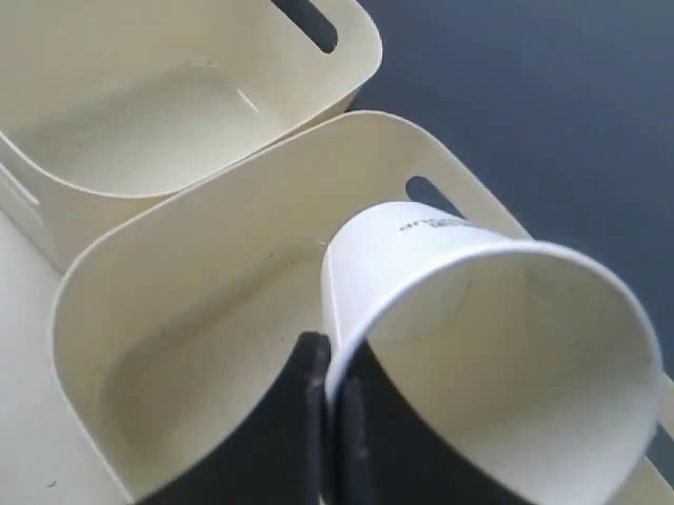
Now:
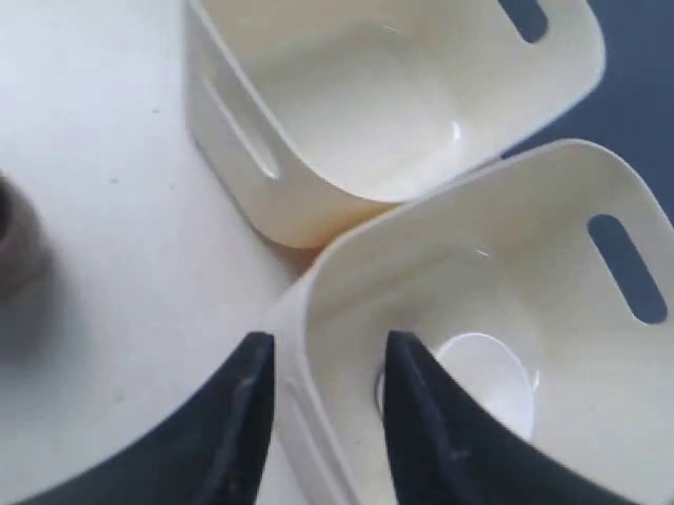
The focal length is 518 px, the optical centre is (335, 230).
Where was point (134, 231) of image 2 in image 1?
out of view
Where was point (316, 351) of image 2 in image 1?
[156, 393]
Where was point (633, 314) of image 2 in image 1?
hidden
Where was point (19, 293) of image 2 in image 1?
out of view
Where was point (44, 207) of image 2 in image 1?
out of view
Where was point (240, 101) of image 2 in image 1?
out of view
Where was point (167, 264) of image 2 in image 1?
out of view
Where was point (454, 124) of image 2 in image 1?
hidden
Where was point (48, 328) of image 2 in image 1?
out of view
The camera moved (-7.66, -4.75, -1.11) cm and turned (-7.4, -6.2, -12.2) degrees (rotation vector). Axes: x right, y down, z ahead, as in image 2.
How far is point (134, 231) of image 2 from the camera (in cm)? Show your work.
Match in image 1: out of view, so can't triangulate
Depth by eye ≈ 33.6 cm
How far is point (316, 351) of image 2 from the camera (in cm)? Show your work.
Match in image 1: (156, 393)
Lens distortion: small
Without the rotation = (156, 393) rotated by (7.4, 6.2, 12.2) degrees = (199, 286)
Parallax in x = 199 − 316 = -117 px
Pixels from centre = 199 − 335 = -136 px
Depth = (focal length × move right − pixels from centre × move ahead) / parallax = (518 × (-7.66) − (-136) × (-1.11)) / (-117) = (-3967.88 − 150.96) / (-117) = -4118.84 / (-117) = 35.2 cm
